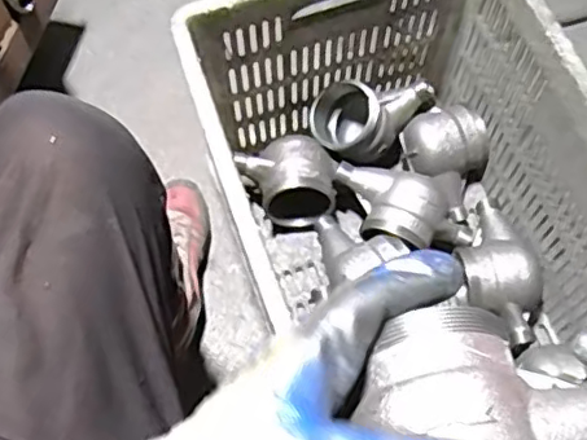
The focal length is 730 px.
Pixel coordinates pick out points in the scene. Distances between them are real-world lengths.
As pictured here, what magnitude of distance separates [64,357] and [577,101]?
46.6 cm

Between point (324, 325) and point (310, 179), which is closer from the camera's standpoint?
point (324, 325)

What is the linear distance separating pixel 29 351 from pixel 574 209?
1.682ft

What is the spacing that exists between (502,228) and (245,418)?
57.3 centimetres

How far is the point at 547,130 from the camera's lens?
67.8 centimetres

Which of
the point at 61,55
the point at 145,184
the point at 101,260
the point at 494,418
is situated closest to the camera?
the point at 494,418

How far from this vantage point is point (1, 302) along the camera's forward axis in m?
0.359

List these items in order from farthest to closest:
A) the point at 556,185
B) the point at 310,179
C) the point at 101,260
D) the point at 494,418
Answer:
the point at 310,179
the point at 556,185
the point at 101,260
the point at 494,418

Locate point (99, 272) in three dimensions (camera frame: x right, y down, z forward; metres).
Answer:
(-0.102, 0.028, 0.381)

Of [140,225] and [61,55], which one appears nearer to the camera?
[140,225]

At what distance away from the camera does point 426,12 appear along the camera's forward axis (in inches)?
29.44

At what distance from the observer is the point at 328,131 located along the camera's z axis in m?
0.835

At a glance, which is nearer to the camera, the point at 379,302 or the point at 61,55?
the point at 379,302

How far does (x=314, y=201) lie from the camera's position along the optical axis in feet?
2.592

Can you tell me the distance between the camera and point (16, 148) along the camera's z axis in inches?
15.17

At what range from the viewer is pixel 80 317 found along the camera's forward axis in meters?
0.371

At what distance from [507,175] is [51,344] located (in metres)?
0.561

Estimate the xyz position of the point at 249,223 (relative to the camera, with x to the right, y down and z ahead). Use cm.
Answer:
(-3.5, 0.3, 57.5)

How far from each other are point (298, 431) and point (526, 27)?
51.1 cm

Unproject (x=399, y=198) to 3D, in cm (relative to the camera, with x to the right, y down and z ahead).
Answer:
(11.3, -2.3, 77.2)

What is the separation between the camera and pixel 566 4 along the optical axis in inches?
35.99

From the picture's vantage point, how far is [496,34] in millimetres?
710

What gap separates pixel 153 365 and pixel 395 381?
16.4 cm
